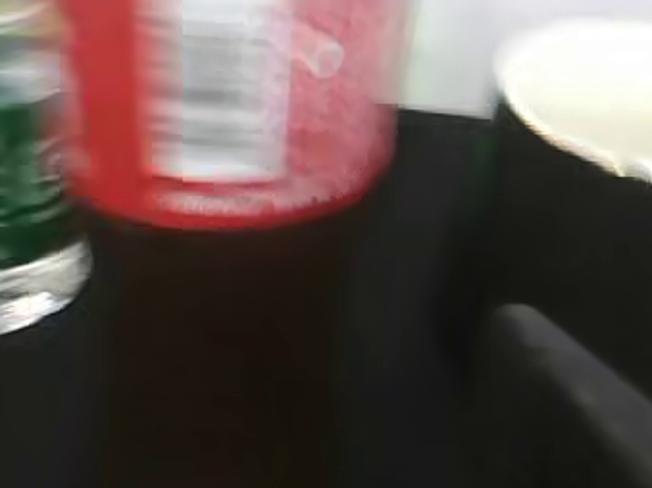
Q1. From this vantage point, how far off is the spot at <433, 487>?
A1. About 300 millimeters.

Q2. Which one's further back, the spot at <397, 256> or the spot at <39, 360>?
A2. The spot at <397, 256> is farther.

Q3. depth of the spot at <433, 294>
A3. Roughly 372 millimeters from the viewpoint.

